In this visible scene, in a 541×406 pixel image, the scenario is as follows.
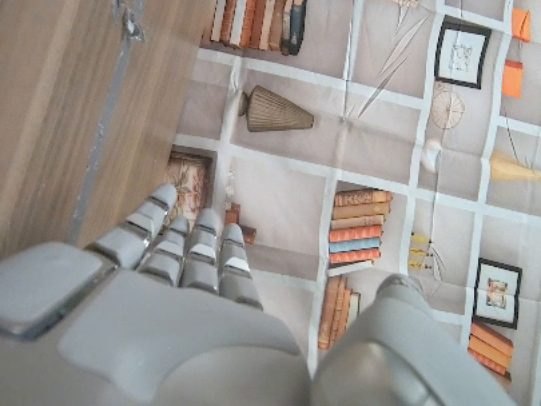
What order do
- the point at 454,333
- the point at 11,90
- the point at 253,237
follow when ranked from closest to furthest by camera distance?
the point at 11,90
the point at 253,237
the point at 454,333

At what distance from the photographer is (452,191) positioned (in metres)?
0.593

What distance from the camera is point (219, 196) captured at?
0.499 meters

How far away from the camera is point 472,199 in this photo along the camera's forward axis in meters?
0.601

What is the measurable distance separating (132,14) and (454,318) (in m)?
0.663

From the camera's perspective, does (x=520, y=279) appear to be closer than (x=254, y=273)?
No

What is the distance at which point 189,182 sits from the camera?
49.1 centimetres

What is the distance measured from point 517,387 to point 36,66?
2.758 ft

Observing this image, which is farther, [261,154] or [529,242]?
[529,242]

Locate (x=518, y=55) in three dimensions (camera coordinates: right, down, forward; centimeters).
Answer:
(46.7, -25.7, 63.3)

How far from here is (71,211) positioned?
202 millimetres

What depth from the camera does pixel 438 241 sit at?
58.3 centimetres

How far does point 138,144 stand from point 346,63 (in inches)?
16.13

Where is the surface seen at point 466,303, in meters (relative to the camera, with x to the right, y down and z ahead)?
(0.362, 0.176, 0.589)

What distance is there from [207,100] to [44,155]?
37.6cm

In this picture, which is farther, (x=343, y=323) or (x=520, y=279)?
(x=520, y=279)

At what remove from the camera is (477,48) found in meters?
0.617

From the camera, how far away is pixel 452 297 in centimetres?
58.3

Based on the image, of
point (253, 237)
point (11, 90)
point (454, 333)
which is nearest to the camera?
point (11, 90)

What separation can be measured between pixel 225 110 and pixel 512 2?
58.6 centimetres

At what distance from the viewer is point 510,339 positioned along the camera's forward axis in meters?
0.604

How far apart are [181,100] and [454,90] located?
503 mm

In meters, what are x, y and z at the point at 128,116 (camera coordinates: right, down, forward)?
(-0.135, -0.075, 0.271)
